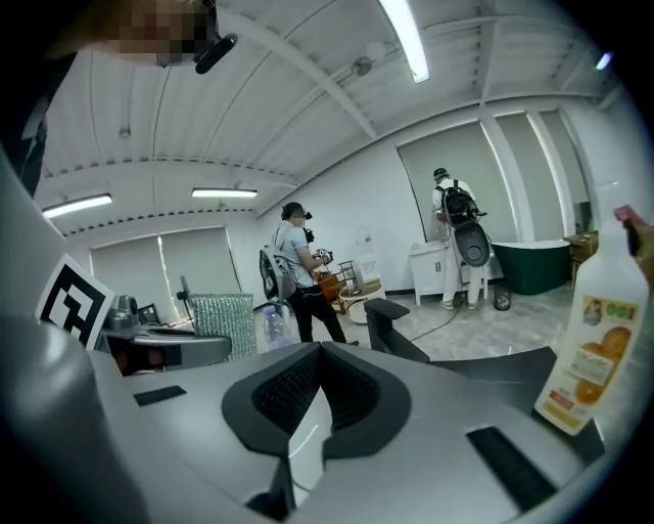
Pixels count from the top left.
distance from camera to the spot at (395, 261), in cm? 246.3
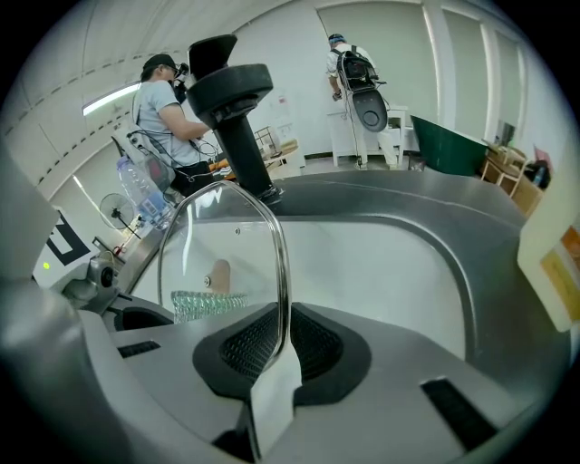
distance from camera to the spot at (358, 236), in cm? 11.1
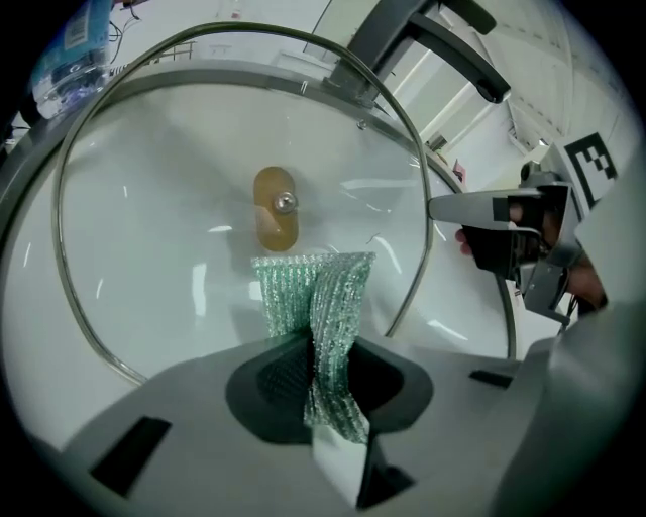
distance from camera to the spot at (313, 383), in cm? 8.5
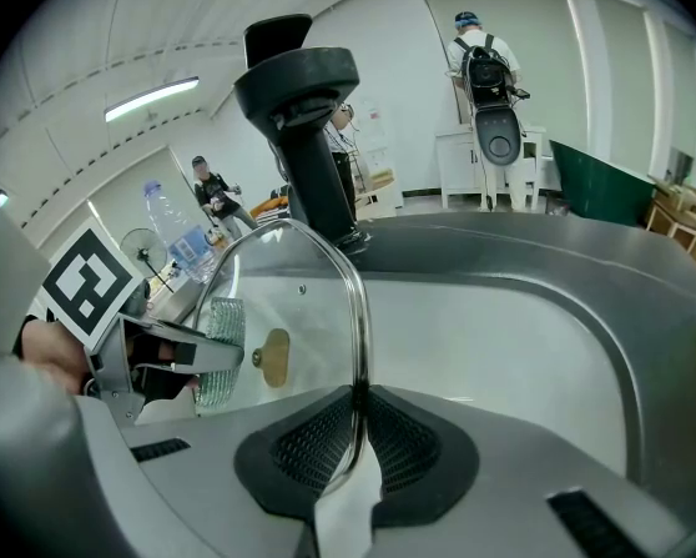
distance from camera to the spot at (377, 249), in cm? 15.4
